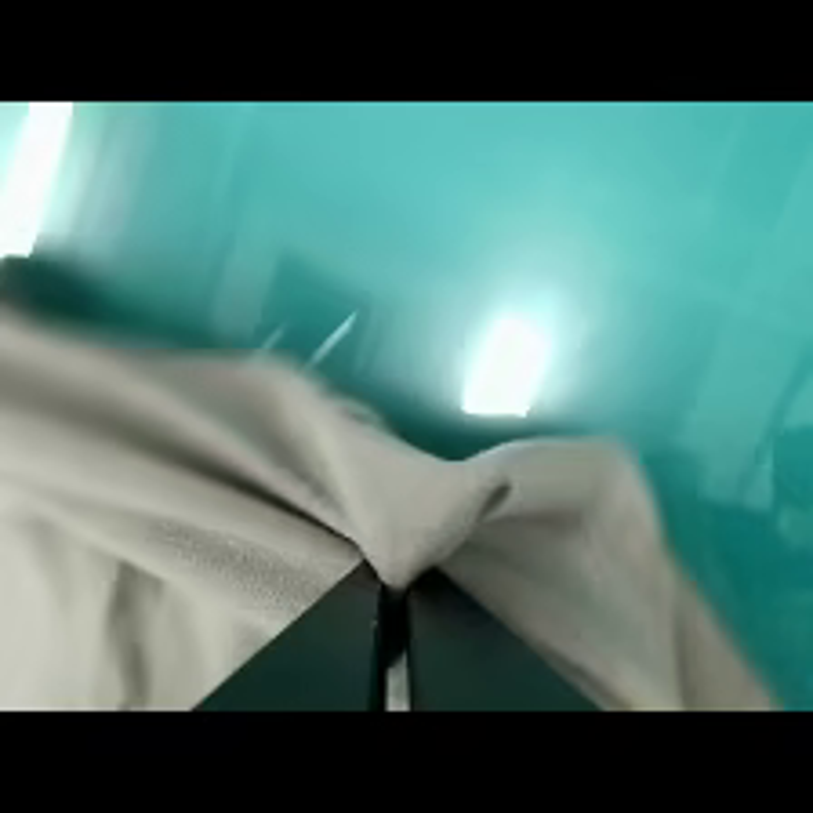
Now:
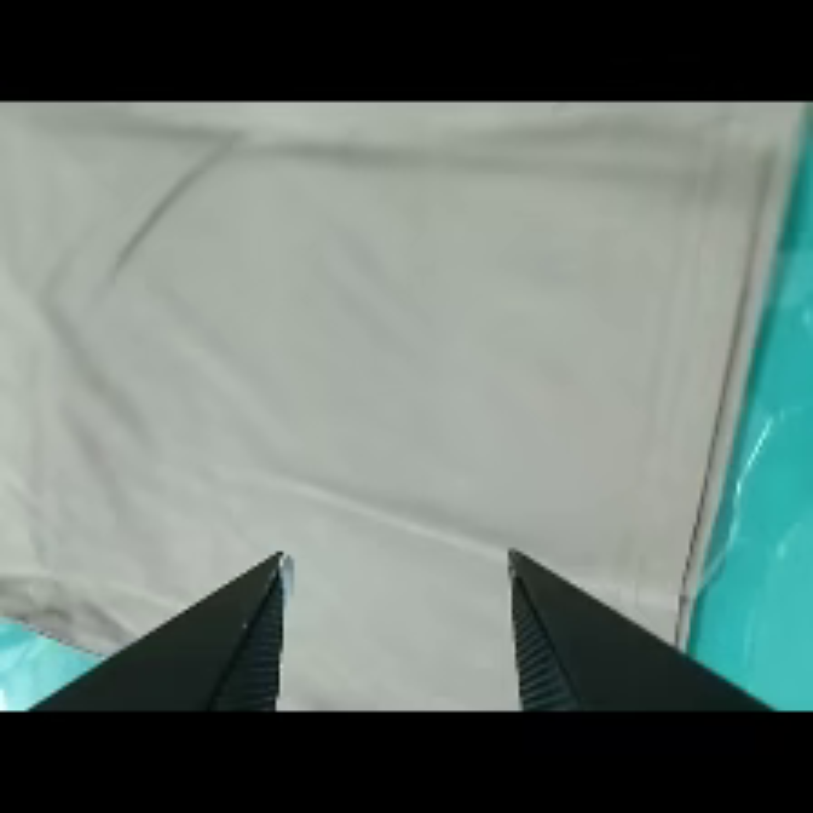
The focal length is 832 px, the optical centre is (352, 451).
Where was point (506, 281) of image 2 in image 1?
out of view
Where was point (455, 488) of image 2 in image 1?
out of view
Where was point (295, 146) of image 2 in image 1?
out of view
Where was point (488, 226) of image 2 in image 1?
out of view
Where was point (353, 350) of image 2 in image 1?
out of view
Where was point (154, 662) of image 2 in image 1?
on the gripper
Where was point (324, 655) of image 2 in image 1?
out of view
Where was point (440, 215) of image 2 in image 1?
out of view
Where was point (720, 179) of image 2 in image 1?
out of view
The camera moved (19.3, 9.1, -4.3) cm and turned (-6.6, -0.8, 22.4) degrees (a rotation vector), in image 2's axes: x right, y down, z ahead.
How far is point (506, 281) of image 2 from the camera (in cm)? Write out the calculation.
Same point in image 1: out of view, so can't triangulate
Estimated depth ≈ 30.8 cm
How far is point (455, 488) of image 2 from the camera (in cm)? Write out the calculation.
Same point in image 1: out of view, so can't triangulate
Estimated depth ≈ 33.7 cm
